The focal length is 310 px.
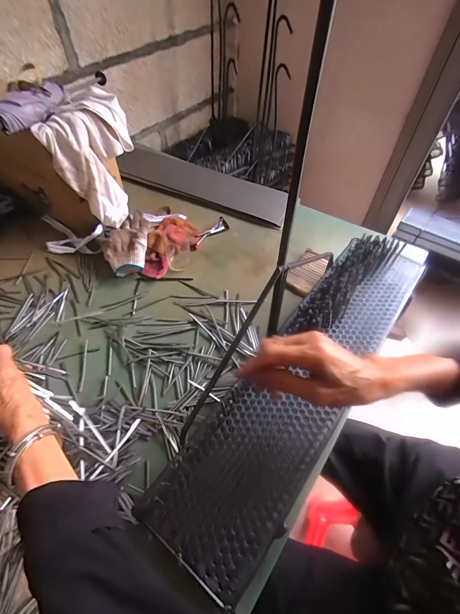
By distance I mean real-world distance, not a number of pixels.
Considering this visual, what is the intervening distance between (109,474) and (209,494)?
0.17m

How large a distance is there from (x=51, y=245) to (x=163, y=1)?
0.98 metres

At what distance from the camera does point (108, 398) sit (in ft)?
1.67

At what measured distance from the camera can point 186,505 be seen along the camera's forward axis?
1.121 ft

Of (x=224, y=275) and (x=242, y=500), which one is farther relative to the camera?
(x=224, y=275)

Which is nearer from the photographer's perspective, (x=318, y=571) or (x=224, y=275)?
(x=318, y=571)

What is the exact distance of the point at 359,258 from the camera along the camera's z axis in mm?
546

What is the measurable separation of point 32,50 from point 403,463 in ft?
4.14

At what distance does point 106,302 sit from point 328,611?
642 mm

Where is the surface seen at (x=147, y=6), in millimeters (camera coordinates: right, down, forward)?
(-289, -1044, 1106)

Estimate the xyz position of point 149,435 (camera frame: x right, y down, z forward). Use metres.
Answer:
(-0.127, 0.203, 0.473)

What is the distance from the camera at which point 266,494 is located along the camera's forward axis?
1.161ft

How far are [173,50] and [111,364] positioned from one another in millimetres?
1285

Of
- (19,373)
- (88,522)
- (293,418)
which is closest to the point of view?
(88,522)

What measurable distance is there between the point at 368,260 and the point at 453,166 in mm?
1936

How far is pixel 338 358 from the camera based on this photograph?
0.976 feet

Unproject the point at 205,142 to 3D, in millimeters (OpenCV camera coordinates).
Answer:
(-107, -690, 1326)

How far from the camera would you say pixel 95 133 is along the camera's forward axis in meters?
0.65

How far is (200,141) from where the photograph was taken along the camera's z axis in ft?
4.33

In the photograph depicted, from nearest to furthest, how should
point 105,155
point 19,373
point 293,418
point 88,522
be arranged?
point 88,522 → point 19,373 → point 293,418 → point 105,155

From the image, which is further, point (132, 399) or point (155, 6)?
point (155, 6)

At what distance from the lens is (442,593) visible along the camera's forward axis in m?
0.31

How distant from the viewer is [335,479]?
51.9 centimetres
